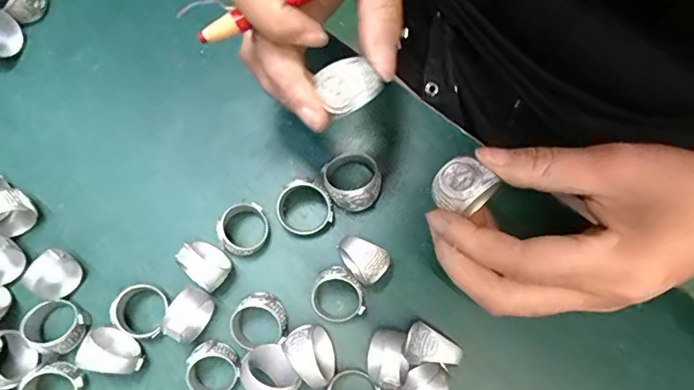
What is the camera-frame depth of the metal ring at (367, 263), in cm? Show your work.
Edge pixels: (342, 238), (381, 277)
True size across the view ≈ 2.6 cm
Size in pixels = √((381 − 342)² + (277 − 238)²) = 55 px
Focal length ≈ 500 px
Depth = focal length × true size / size in pixels = 500 × 2.6 / 55 = 23.6 cm
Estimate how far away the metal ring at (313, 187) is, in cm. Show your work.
Edge pixels: (275, 208), (333, 208)
True size across the view ≈ 2.8 cm
Size in pixels = 333 − 275 = 58 px
Depth = focal length × true size / size in pixels = 500 × 2.8 / 58 = 24.1 cm
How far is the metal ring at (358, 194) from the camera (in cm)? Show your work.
Edge pixels: (323, 183), (381, 183)
True size across the view ≈ 2.9 cm
Size in pixels = 381 − 323 = 58 px
Depth = focal length × true size / size in pixels = 500 × 2.9 / 58 = 25.0 cm
